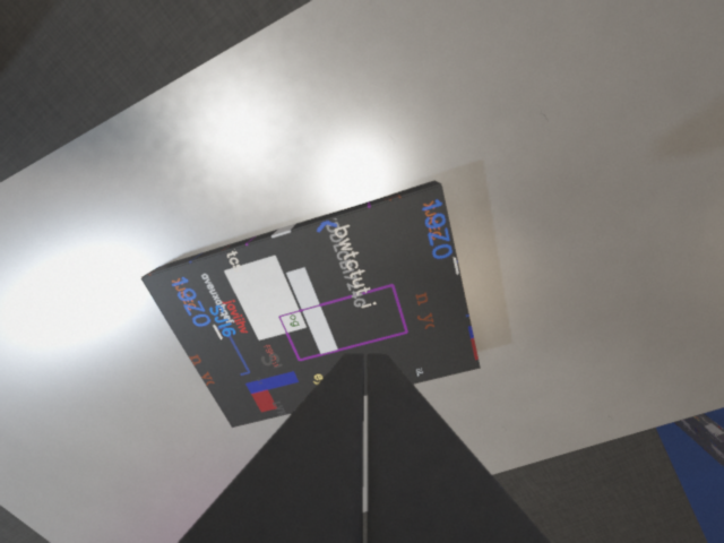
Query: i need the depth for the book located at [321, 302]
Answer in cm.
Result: About 19.3 centimetres.
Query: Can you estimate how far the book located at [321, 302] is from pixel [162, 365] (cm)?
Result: Best guess: 13.7 centimetres.
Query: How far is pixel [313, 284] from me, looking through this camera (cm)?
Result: Its depth is about 18.8 centimetres.
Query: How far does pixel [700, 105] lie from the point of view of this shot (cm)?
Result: Looks like 16.9 centimetres.
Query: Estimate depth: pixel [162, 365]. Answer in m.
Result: About 0.233 metres.
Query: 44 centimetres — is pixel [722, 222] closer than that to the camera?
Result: Yes
